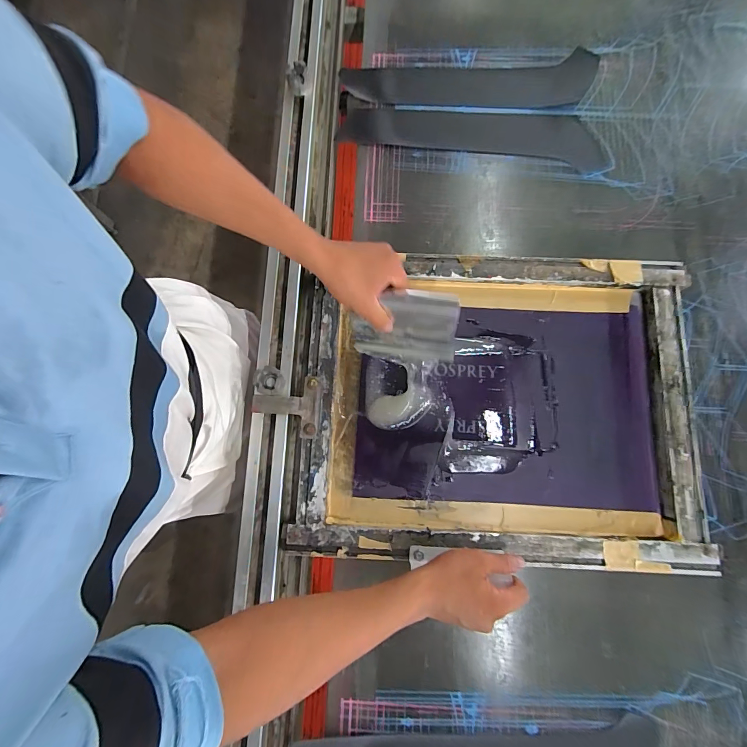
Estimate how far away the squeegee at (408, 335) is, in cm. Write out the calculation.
Endpoints: (351, 324), (458, 324)
Physical span ~ 13.9 cm
Span in the image = 458 - 351 = 107 px
Focal length ~ 360 px
Distance = focal length * physical span / span in the image = 360 * 13.9 / 107 = 46.8 cm
